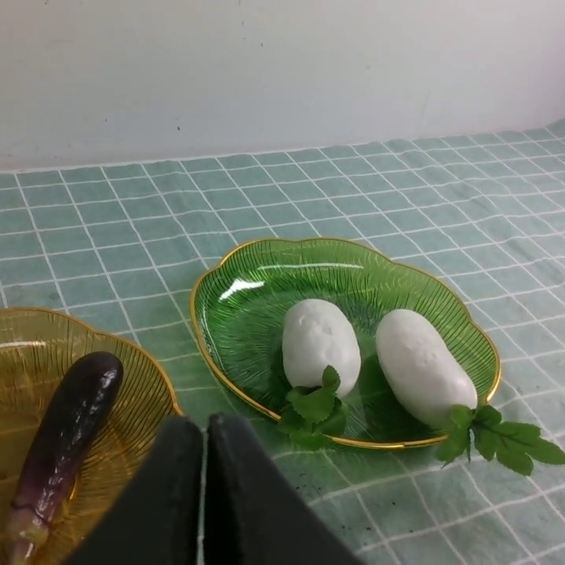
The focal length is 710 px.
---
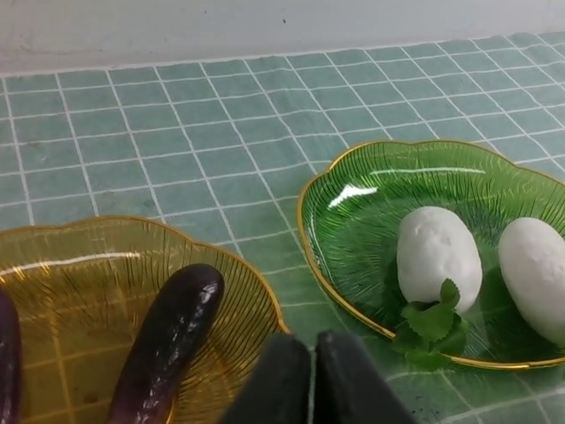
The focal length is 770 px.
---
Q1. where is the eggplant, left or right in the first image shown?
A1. Left

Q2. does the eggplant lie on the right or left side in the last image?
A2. Left

